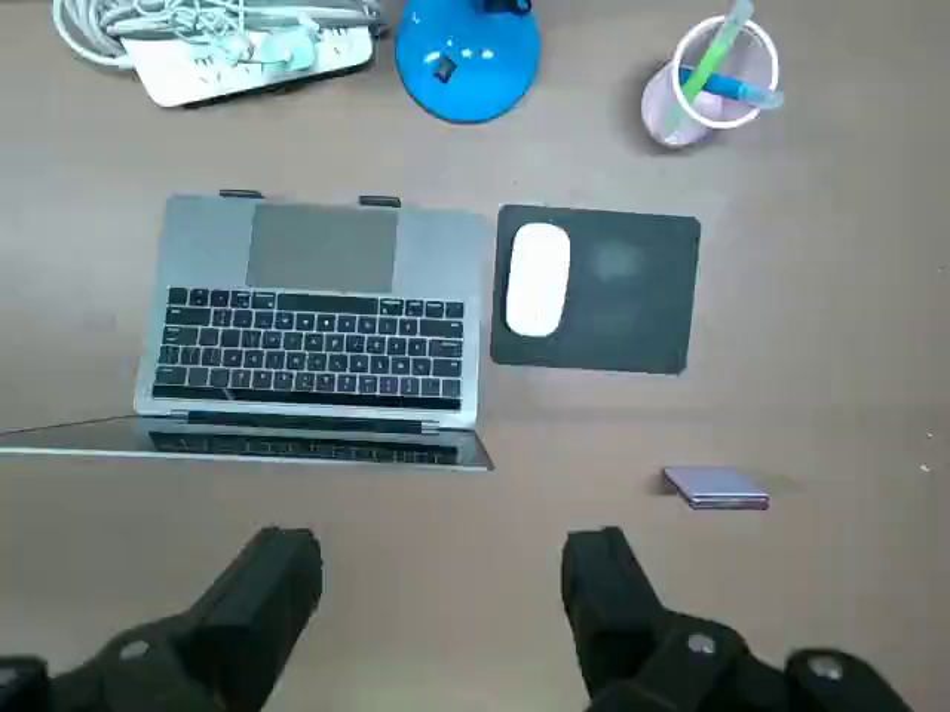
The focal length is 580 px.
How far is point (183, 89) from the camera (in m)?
0.535
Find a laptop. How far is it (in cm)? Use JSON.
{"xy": [315, 334], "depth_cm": 52.9}
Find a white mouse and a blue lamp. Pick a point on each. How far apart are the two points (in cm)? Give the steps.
White mouse: at (542, 245), depth ≈ 56.6 cm
Blue lamp: at (466, 52), depth ≈ 54.9 cm
Offset in the image plane ≈ 19.8 cm
Depth offset = 56.6 - 54.9 = 1.7 cm
Distance = √(offset in the image plane² + depth offset²) = √(19.8² + 1.7²) = 19.9 cm
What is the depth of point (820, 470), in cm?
63.0
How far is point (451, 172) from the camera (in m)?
0.578
